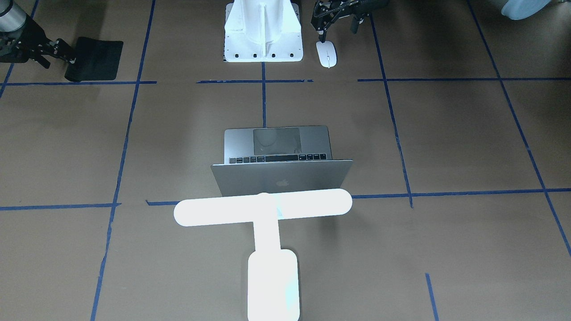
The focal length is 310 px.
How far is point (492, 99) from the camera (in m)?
1.01
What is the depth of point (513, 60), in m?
1.08
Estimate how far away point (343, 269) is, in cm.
77.1
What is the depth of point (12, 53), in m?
0.73
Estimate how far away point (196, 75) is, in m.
1.00
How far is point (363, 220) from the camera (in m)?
0.83
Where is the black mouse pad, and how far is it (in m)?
(92, 59), 1.002 m
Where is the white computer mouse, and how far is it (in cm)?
(326, 51), 102.7 cm
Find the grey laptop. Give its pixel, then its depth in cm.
(263, 159), 87.3 cm
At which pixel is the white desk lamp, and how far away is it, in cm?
(273, 286), 42.7 cm
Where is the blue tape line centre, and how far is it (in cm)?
(264, 100), 96.5 cm
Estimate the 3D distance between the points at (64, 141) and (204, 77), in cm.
44.3
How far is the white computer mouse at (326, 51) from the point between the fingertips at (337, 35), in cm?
25.7
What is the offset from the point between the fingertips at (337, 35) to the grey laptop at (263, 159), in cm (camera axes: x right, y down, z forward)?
-19.4, 31.1, 9.7
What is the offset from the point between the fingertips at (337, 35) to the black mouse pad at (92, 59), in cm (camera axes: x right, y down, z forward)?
-76.1, -1.5, 22.5
